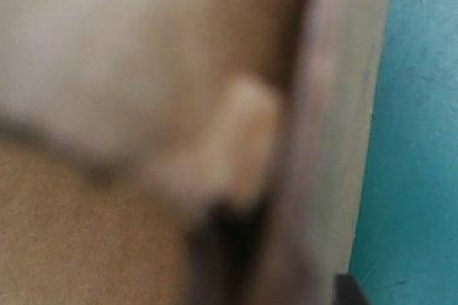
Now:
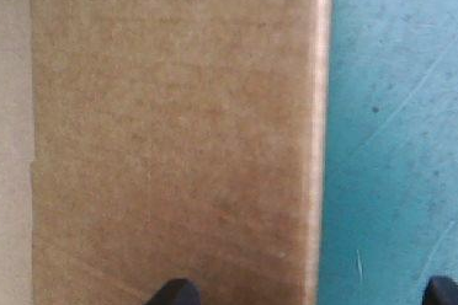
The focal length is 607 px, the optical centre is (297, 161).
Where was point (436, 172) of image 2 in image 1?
out of view
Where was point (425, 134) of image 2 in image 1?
out of view
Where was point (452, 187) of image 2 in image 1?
out of view
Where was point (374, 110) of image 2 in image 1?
out of view
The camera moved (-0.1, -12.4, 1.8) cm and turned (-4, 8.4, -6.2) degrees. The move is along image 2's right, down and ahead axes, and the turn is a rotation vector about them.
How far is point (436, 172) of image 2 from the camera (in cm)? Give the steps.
Match in image 1: out of view, so can't triangulate
Estimated depth: about 21.6 cm
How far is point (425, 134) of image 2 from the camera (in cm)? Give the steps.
Match in image 1: out of view, so can't triangulate
Estimated depth: about 21.5 cm
